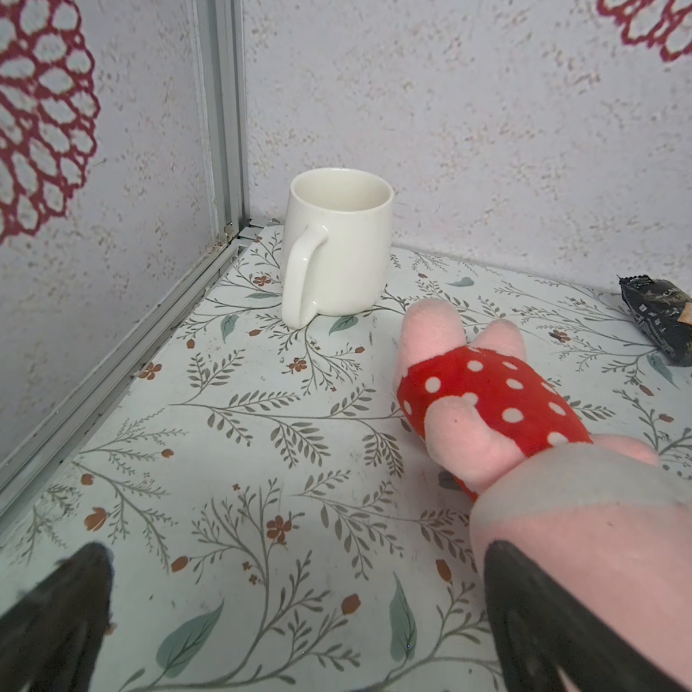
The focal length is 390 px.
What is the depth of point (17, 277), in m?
0.252
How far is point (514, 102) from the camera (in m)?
0.342
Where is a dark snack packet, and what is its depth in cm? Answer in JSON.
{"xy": [673, 323], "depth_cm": 29.6}
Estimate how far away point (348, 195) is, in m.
0.323
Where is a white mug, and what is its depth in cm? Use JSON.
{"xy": [336, 239], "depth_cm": 27.4}
